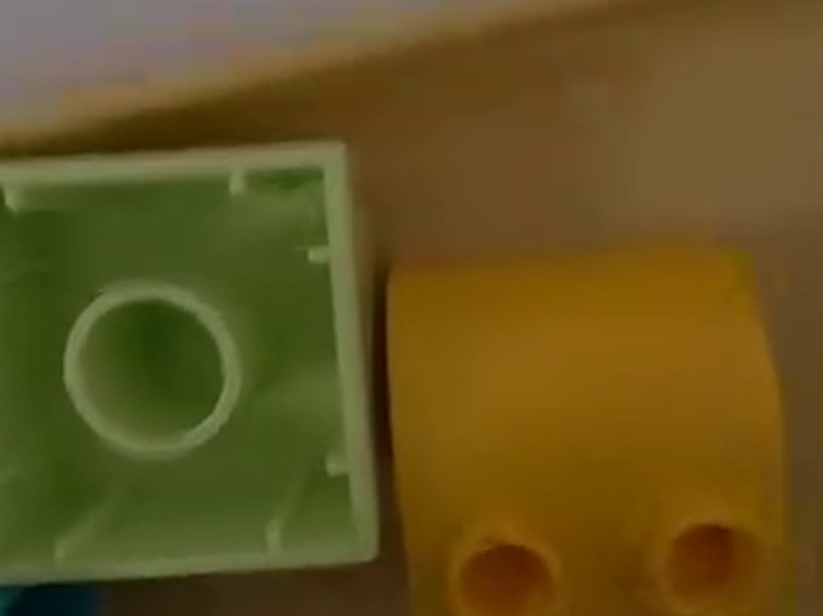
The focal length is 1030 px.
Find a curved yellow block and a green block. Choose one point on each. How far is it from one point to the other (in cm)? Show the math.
Curved yellow block: at (590, 467), depth ≈ 8.5 cm
Green block: at (145, 333), depth ≈ 8.4 cm
Difference across the image ≈ 3.8 cm
Depth difference = 8.5 - 8.4 = 0.1 cm
Distance = √(difference across the image² + depth difference²) = √(3.8² + 0.1²) = 3.8 cm
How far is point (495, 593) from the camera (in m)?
0.086
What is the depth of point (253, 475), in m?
0.087
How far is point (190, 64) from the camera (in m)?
0.097
